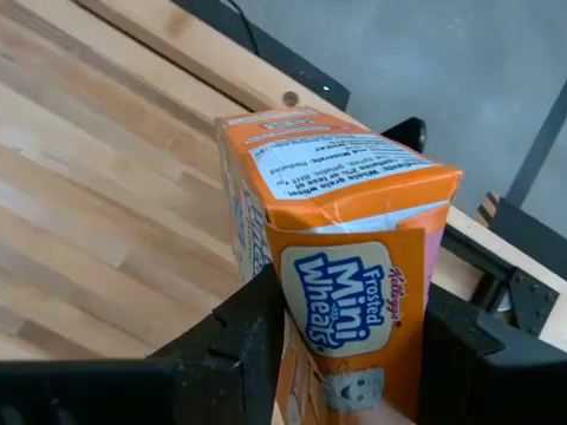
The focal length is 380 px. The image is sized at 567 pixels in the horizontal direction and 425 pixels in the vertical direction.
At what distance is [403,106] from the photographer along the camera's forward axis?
1.244m

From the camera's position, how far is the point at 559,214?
51.36 inches

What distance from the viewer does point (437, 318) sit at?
2.81 inches

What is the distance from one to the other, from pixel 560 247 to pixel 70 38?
1.572 metres

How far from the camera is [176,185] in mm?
207

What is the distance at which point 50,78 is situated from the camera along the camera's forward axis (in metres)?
0.200

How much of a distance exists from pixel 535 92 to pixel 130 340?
5.059ft

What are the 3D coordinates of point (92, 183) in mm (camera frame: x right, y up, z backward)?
(-99, 15, -203)

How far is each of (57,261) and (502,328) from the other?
0.674 ft

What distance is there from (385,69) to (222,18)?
0.682m

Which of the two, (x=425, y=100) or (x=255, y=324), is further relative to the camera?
(x=425, y=100)

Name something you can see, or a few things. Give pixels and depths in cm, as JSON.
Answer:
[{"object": "orange cereal box", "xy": [330, 236], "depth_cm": 7.0}]

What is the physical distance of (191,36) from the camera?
20.9 centimetres

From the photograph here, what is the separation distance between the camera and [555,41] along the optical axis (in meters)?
1.311

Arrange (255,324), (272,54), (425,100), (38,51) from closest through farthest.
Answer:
1. (255,324)
2. (38,51)
3. (272,54)
4. (425,100)

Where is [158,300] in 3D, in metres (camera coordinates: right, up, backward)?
(-0.066, -0.047, -0.206)

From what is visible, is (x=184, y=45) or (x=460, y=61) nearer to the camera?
(x=184, y=45)

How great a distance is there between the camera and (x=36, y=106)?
19.9 cm
